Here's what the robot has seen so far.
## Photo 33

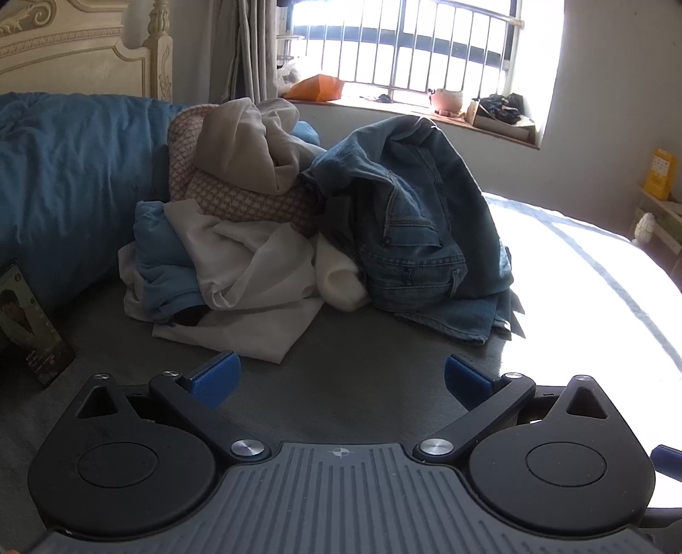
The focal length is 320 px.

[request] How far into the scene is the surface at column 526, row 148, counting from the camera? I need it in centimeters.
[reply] About 135.8 centimeters.
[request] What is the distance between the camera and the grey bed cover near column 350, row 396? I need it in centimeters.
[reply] Maybe 32.0 centimeters.
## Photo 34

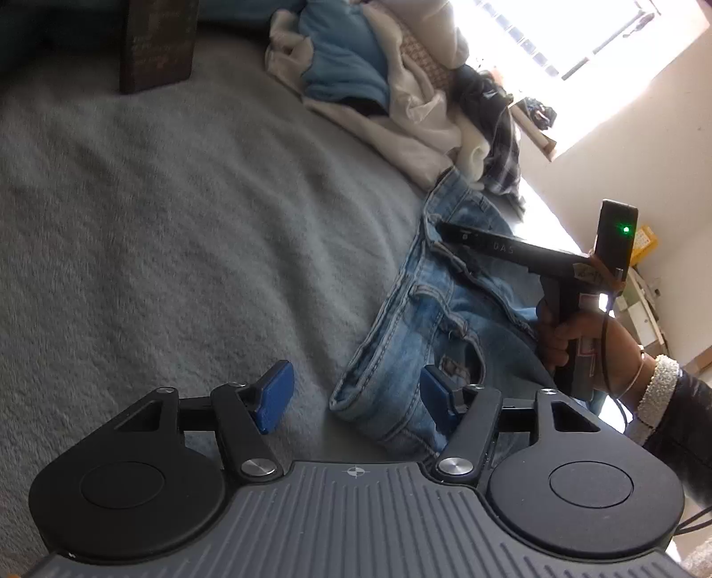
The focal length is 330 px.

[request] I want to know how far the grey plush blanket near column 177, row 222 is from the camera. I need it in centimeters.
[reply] It's about 16.2 centimeters away.
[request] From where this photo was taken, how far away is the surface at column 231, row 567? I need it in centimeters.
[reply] 3.6 centimeters or so.
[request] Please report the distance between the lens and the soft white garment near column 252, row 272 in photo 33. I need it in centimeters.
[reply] It's about 36.9 centimeters away.
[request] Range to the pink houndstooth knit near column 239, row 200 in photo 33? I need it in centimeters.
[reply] It's about 43.3 centimeters away.
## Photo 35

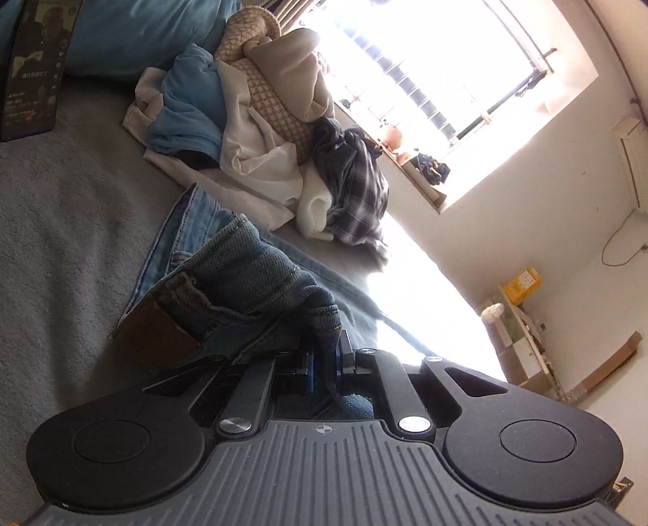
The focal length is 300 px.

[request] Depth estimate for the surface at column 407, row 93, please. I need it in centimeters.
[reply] It's roughly 208.3 centimeters from the lens.
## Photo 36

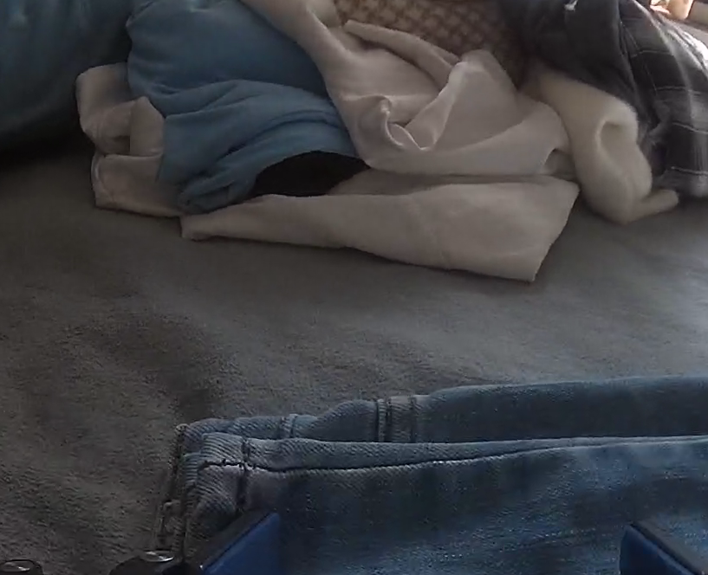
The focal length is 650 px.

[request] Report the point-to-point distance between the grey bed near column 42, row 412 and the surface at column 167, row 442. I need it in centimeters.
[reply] That's roughly 5.1 centimeters.
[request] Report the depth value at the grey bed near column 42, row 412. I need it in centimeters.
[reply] Looks like 20.9 centimeters.
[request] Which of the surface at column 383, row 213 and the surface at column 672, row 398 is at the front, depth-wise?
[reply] That's the surface at column 672, row 398.
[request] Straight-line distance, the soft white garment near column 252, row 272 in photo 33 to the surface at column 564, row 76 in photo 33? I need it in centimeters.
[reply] Around 174.9 centimeters.
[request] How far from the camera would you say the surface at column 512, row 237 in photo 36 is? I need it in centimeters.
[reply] I'd say 32.4 centimeters.
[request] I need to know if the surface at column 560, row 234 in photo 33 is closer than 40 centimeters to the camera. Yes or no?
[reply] No.
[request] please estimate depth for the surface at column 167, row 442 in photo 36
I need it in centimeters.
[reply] The camera is 20.2 centimeters from the surface at column 167, row 442 in photo 36.
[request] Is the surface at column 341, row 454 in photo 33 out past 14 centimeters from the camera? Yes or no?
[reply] No.
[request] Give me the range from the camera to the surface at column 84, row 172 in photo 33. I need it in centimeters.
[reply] About 34.9 centimeters from the camera.
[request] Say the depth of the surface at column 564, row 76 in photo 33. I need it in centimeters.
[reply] Looks like 106.6 centimeters.
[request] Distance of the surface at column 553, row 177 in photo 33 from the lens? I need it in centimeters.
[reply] 137.8 centimeters, roughly.
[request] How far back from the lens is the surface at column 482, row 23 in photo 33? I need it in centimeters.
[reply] Roughly 152.6 centimeters from the viewpoint.
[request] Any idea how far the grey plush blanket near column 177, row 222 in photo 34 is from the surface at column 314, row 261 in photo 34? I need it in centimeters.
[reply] Just about 8.9 centimeters.
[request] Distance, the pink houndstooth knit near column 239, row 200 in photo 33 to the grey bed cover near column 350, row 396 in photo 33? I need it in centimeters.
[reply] It comes to 30.5 centimeters.
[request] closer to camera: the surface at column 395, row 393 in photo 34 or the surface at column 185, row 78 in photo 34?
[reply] The closer one is the surface at column 395, row 393 in photo 34.
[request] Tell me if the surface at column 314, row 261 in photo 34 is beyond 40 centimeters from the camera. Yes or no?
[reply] No.
